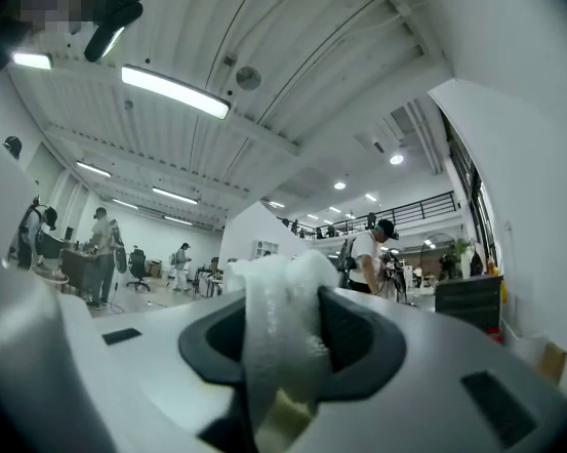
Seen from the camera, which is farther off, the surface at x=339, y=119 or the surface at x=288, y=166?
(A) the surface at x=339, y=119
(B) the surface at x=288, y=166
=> B
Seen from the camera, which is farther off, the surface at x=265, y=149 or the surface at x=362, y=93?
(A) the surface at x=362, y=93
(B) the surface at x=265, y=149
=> B
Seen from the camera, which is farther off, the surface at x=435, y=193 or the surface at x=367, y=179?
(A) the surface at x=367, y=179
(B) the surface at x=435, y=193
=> A
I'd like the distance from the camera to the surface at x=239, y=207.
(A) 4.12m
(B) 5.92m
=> A
